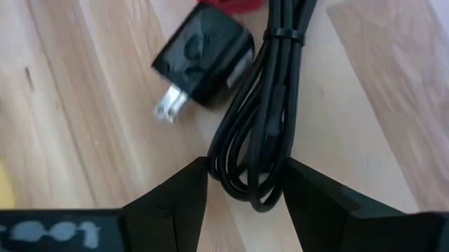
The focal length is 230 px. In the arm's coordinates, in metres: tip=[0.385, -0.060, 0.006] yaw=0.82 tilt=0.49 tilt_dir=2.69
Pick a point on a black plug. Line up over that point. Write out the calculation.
Black plug: at (203, 54)
Where the gripper would land: (247, 167)
Offset right in the image ≈ -0.015 m
Offset up in the image ≈ 0.049 m
Image right, in the arm's axes = (cos(yaw), sin(yaw)) = (cos(0.82), sin(0.82)) = (0.682, 0.731)
Image up, in the arm's axes = (-sin(yaw), cos(yaw)) = (-0.731, 0.682)
Move = offset right × image right + offset up × image up = -0.015 × (0.682, 0.731) + 0.049 × (-0.731, 0.682) = (-0.046, 0.022) m
Goal = tip + move = (0.385, -0.060) + (-0.046, 0.022) = (0.339, -0.038) m
Distance to move = √((-0.046)² + 0.022²) = 0.051 m
Lined up to begin with (within 0.02 m)? 0.051 ≥ 0.02, so no
